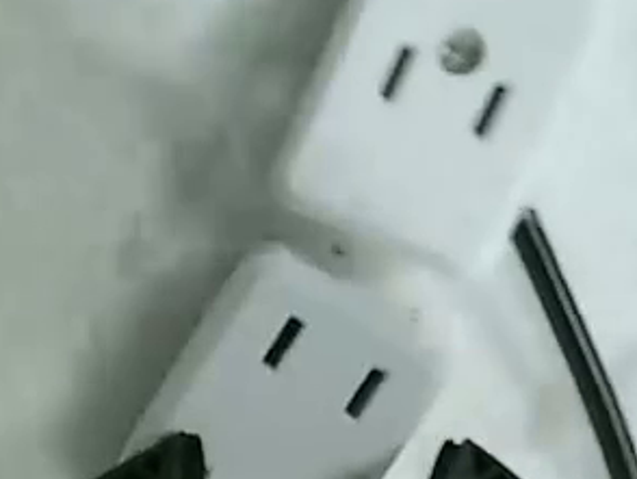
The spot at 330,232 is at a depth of 142 mm.
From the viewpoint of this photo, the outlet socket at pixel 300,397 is 135 mm away.
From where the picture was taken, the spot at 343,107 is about 126 mm away.
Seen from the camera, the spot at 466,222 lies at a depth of 126 mm.
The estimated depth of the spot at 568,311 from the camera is 141 mm.
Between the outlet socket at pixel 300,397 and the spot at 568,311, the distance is 39 mm.
